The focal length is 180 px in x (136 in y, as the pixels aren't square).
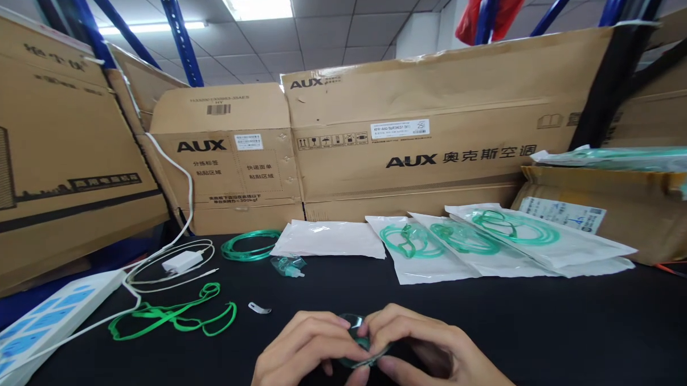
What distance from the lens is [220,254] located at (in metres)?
0.402

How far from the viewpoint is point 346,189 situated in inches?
19.72

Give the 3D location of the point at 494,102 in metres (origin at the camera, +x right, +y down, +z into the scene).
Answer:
(0.354, -0.283, 0.459)

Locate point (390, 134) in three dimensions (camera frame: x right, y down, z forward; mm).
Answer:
(115, -195, 458)

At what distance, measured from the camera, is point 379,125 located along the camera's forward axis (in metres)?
0.453

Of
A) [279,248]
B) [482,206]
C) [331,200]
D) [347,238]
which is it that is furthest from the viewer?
[482,206]

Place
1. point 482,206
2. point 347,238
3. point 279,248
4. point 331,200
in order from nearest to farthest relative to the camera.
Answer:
point 279,248 < point 347,238 < point 331,200 < point 482,206

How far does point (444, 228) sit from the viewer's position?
0.489 m

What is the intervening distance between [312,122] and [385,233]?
0.416m

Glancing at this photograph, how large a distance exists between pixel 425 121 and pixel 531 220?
1.355 feet

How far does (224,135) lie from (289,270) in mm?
441

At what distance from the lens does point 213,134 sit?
41.6cm

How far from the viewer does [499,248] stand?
0.424 m

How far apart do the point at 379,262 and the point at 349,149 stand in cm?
34.9

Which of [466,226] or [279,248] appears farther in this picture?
[466,226]

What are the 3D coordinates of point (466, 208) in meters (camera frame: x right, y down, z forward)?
(0.353, 0.057, 0.558)

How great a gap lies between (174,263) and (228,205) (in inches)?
8.23

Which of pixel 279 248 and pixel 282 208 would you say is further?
pixel 282 208

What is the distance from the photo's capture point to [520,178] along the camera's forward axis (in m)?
0.557

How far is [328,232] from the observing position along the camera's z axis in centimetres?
47.9

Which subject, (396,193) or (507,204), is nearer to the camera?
(396,193)

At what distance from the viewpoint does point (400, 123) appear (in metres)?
0.456

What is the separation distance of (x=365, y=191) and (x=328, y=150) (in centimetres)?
17.8
